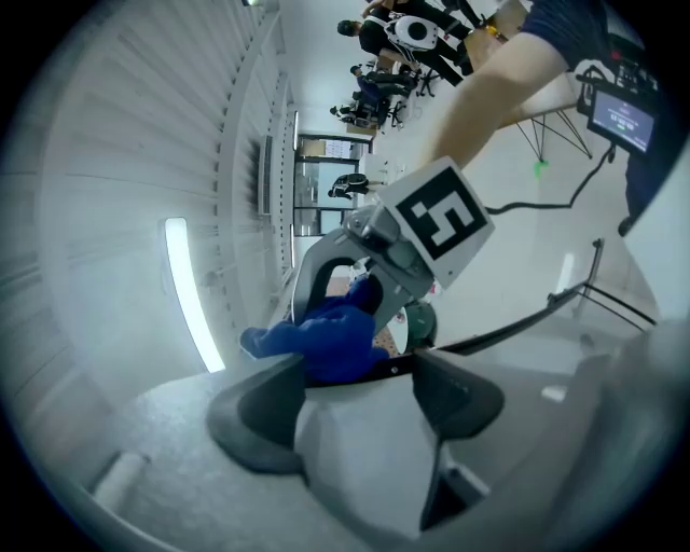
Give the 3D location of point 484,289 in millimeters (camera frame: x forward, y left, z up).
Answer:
(1044, -1022, -118)

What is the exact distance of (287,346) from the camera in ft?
0.328

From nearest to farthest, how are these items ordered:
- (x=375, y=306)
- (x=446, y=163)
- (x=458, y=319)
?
1. (x=446, y=163)
2. (x=375, y=306)
3. (x=458, y=319)

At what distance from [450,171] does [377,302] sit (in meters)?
0.123

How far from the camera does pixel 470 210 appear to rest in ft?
0.339

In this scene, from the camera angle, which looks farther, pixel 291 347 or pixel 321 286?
pixel 321 286

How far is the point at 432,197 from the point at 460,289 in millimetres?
1417

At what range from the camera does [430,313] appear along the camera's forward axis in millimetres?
1417

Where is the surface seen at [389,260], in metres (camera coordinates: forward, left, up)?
(0.129, -0.031, 0.011)

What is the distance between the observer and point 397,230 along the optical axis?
0.116 m

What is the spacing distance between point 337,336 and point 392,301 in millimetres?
59

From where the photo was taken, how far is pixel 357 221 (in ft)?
0.431

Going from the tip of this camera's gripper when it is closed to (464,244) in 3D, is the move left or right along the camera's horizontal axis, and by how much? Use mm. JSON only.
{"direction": "right", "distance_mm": 78}

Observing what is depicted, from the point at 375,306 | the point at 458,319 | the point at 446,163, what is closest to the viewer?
the point at 446,163

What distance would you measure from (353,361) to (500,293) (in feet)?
4.469

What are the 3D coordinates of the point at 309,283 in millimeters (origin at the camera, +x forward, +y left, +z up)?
(135, 35, -8)

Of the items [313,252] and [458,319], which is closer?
[313,252]

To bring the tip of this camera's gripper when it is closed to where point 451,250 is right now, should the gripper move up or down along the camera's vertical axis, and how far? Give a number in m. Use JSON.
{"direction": "up", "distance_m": 0.071}

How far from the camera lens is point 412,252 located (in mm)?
122

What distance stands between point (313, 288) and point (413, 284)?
8.5 cm

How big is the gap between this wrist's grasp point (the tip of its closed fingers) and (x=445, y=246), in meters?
0.097

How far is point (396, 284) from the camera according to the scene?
0.449 feet

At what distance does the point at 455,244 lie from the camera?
0.360 ft

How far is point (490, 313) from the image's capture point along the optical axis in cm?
97.6

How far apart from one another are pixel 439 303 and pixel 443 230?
4.859 ft

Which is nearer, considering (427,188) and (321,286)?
(427,188)

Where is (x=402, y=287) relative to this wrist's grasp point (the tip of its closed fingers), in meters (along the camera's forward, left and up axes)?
(0.026, -0.036, 0.042)
